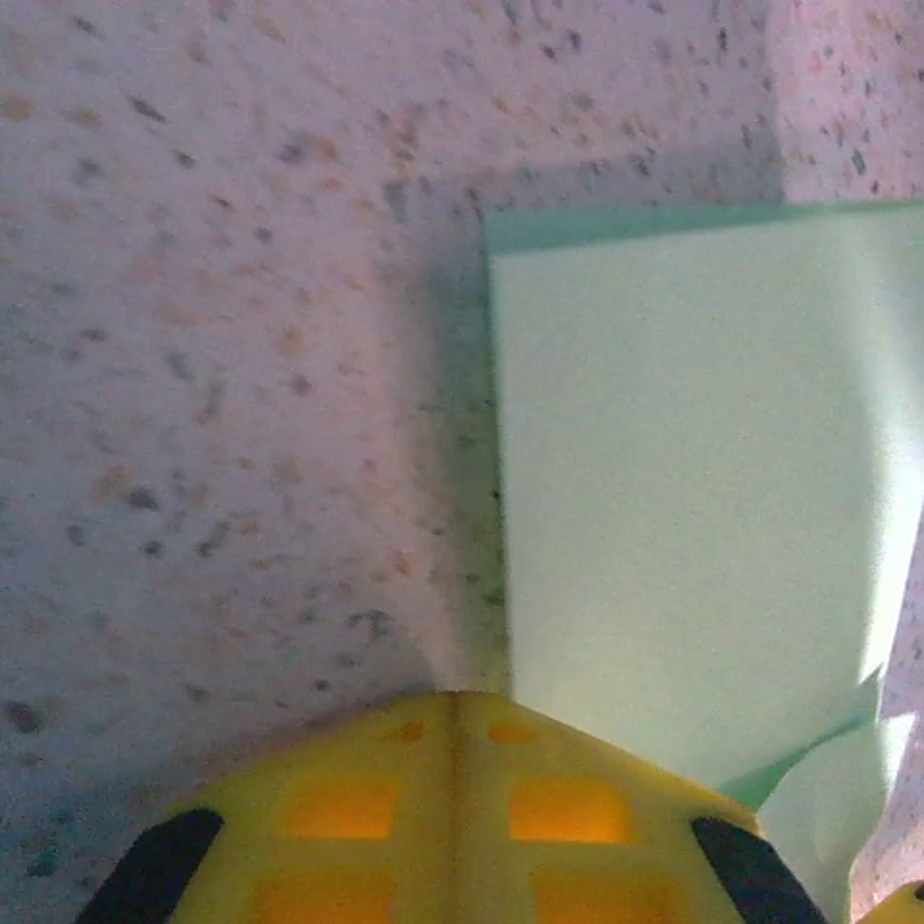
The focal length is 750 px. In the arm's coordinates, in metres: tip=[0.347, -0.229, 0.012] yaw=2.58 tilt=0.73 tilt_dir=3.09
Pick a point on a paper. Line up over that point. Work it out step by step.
Paper: at (722, 376)
Where the gripper would land: (442, 729)
Gap right in the picture ≈ 0.048 m
Gap up in the picture ≈ 0.044 m
Picture right, in the arm's axes = (cos(yaw), sin(yaw)) = (cos(2.58), sin(2.58)) = (-0.846, 0.533)
Picture up, in the arm's axes = (-sin(yaw), cos(yaw)) = (-0.533, -0.846)
Move = gap right * picture right + gap up * picture up = 0.048 * (-0.846, 0.533) + 0.044 * (-0.533, -0.846) = (-0.064, -0.012) m
Goal = tip + move = (0.347, -0.229) + (-0.064, -0.012) = (0.283, -0.241) m
Length of the move = sqrt((-0.064)^2 + (-0.012)^2) = 0.065 m
Lined up already (within 0.02 m)? 0.065 >= 0.02, so no
